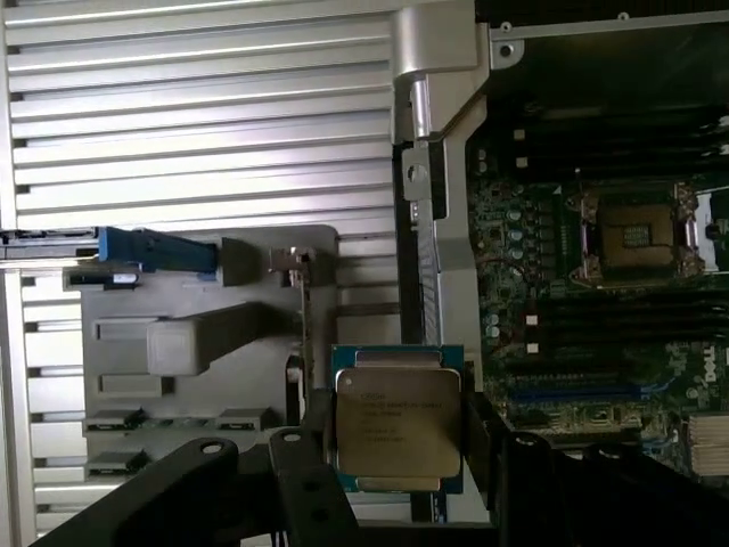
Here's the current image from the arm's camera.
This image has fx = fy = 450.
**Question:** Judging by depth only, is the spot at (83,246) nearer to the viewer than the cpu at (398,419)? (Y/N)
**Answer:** N

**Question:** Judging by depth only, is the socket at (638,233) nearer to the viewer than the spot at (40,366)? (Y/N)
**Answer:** Y

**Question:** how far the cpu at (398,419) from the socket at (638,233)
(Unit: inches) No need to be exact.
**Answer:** 11

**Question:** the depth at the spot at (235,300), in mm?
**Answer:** 366

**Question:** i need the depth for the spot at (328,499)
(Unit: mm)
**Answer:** 78

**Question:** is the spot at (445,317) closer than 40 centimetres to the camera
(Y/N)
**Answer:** Y

